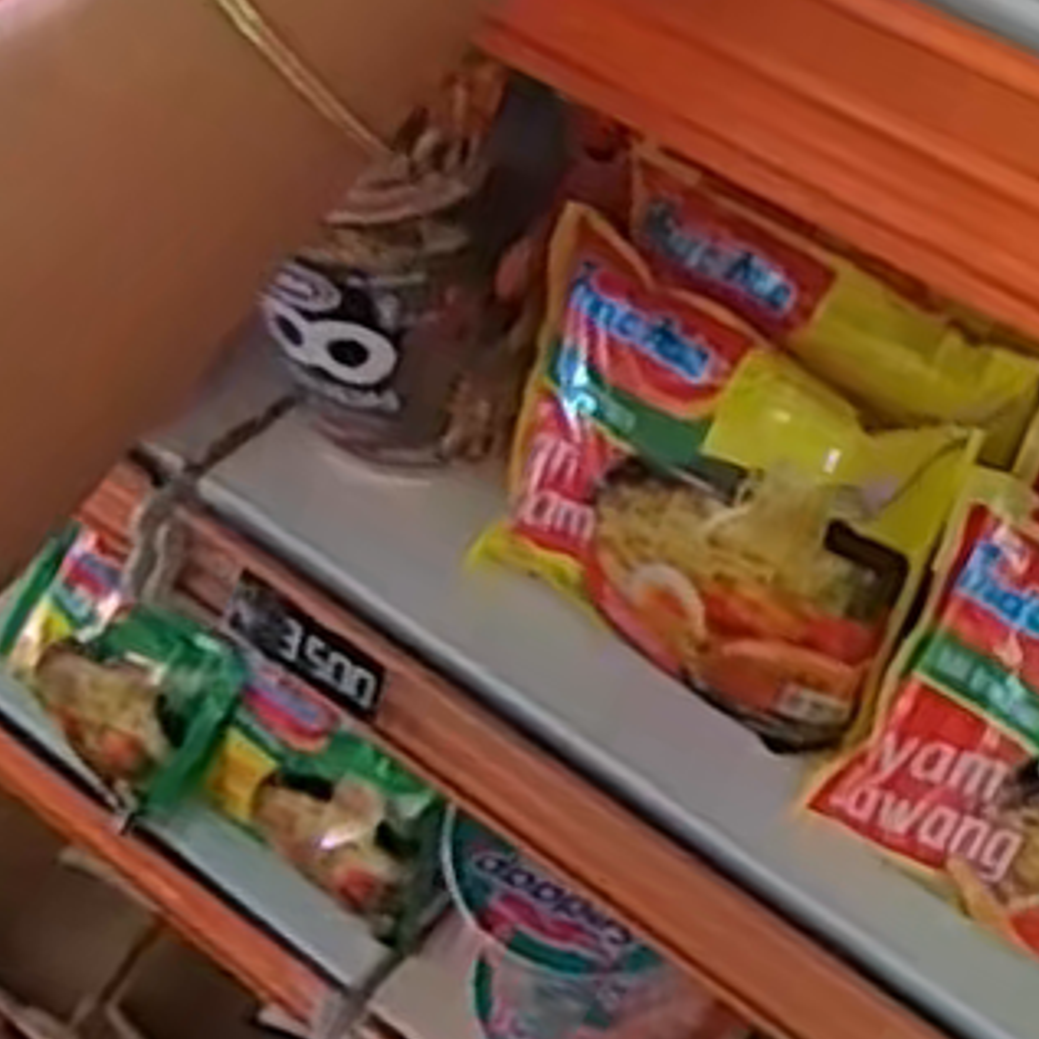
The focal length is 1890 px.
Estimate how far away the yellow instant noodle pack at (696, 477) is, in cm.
52.9
